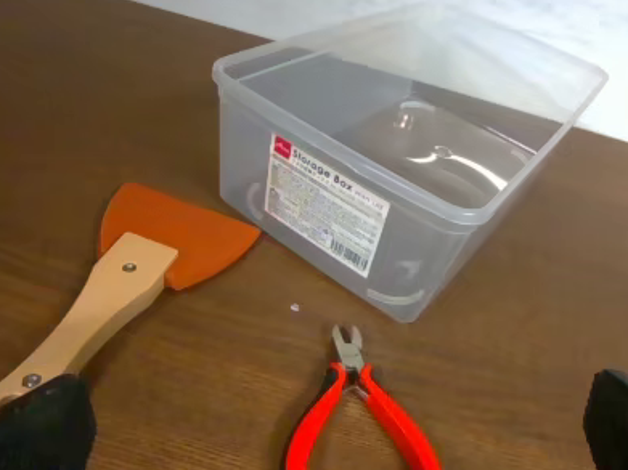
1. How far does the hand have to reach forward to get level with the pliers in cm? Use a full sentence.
The along-axis distance from the fingertips to the pliers works out to 13.8 centimetres.
